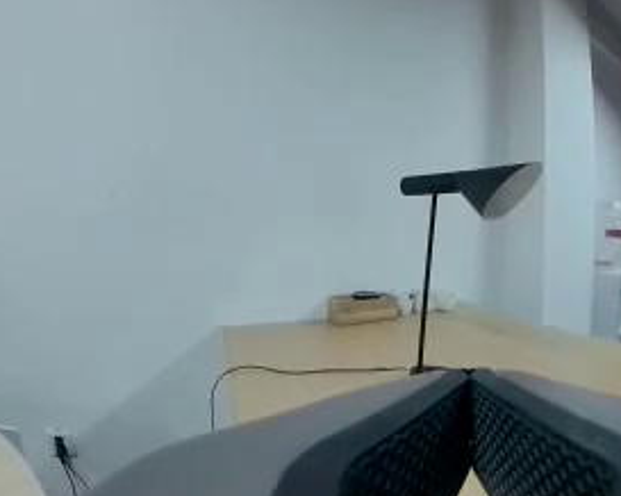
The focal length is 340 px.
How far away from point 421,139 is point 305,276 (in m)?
0.707

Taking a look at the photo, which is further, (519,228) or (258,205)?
(519,228)

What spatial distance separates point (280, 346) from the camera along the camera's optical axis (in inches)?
39.41

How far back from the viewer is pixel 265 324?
121.0 centimetres

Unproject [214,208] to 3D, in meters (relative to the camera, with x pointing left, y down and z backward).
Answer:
(0.297, -0.119, -1.127)

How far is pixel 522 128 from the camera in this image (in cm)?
134.6

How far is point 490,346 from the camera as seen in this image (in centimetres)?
86.9

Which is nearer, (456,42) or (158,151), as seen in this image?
(158,151)

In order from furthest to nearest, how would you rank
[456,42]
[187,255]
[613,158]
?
[613,158]
[456,42]
[187,255]

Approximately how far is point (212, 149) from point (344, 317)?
2.228ft

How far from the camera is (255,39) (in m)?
1.082

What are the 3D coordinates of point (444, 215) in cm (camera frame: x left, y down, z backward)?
(-55.3, -13.7, -136.9)

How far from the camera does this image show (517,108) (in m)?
1.361

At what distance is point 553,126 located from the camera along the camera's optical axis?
1240 mm

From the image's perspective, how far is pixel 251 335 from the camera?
1102 millimetres

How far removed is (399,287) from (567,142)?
3.596 ft

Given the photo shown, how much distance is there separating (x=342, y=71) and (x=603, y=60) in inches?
87.23

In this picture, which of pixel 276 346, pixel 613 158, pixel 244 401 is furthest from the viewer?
pixel 613 158

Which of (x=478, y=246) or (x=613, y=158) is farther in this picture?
(x=613, y=158)

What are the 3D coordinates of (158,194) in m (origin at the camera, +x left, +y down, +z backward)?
(0.458, -0.149, -1.074)

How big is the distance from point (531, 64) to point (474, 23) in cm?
35.2

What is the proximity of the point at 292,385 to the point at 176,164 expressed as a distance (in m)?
0.718

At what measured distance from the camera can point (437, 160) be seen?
1.342 m
